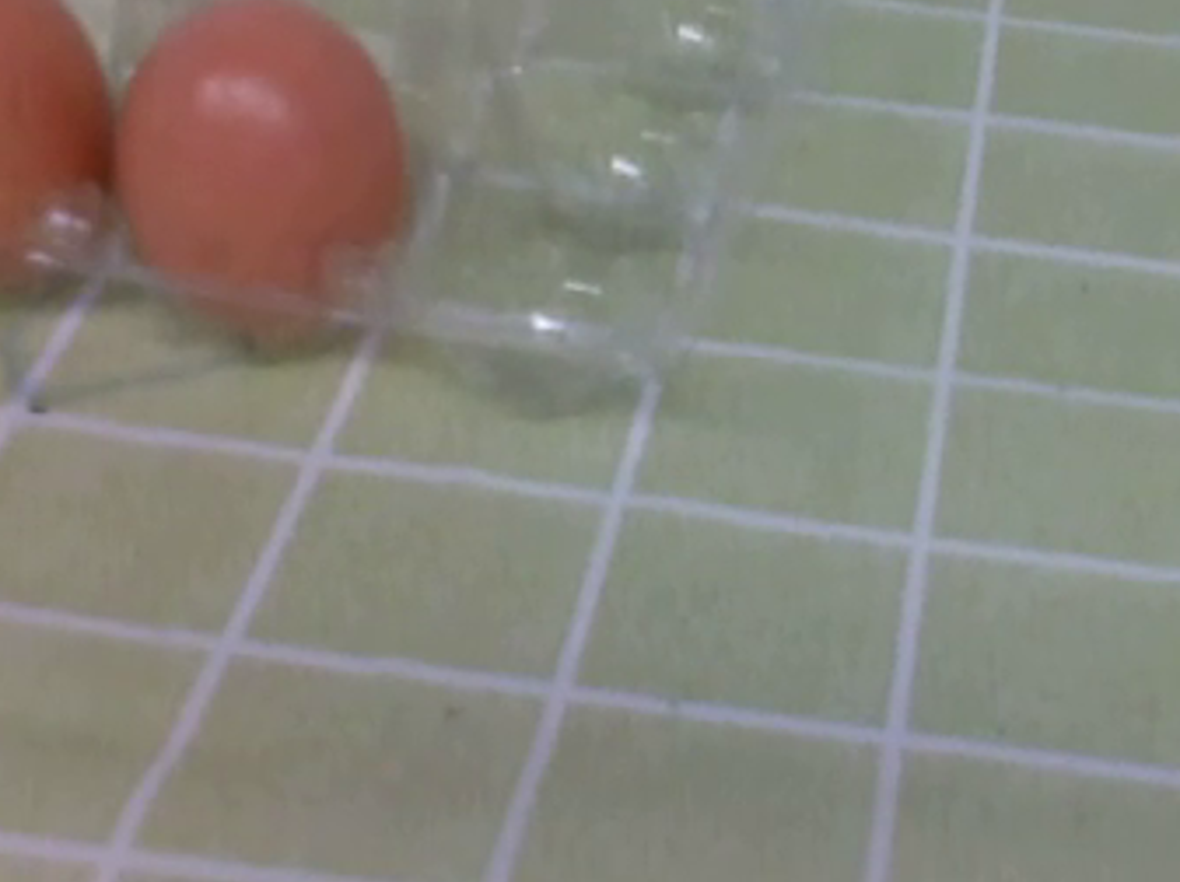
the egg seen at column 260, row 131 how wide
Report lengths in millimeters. 46 mm.
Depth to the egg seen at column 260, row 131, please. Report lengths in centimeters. 32.6 cm.
